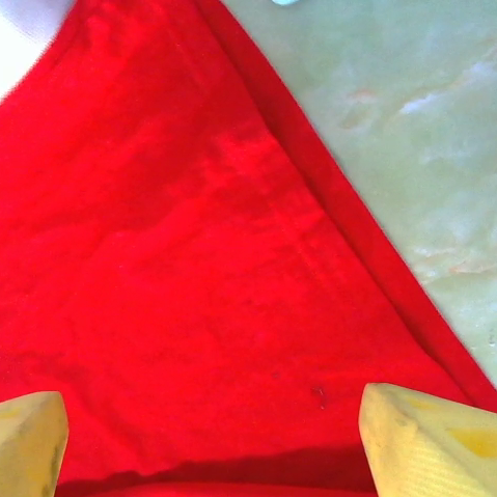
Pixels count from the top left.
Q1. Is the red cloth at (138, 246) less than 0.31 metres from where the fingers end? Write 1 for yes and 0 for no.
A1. 1

